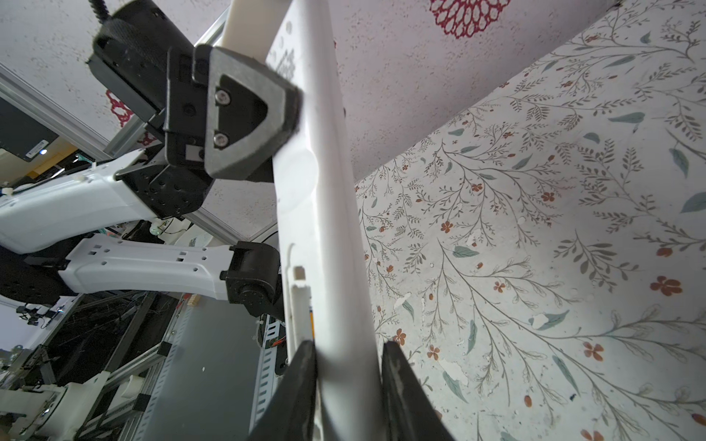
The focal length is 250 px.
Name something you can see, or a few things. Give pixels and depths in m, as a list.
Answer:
- sticker [286, 63]: 0.109 m

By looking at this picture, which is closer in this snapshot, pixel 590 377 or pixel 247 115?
pixel 247 115

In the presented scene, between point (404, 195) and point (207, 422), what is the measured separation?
511 mm

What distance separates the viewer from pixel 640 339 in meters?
0.201

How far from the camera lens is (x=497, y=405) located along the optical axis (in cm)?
22.8

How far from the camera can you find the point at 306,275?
0.313 feet

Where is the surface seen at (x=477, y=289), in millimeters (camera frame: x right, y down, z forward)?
(153, 84, 296)

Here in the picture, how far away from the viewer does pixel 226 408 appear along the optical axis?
0.421 meters

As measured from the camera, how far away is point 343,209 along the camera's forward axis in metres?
0.091

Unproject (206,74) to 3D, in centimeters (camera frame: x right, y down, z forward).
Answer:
(-8.2, -7.4, 13.9)

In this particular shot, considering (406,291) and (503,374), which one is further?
(406,291)

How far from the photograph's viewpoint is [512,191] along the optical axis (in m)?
0.341

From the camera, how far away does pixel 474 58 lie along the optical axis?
0.525 metres

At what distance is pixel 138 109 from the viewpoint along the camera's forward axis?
0.662 feet

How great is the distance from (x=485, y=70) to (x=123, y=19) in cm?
61.1

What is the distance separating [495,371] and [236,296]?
0.329 m

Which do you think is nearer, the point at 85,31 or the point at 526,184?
the point at 526,184

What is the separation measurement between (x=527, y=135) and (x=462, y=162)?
97mm
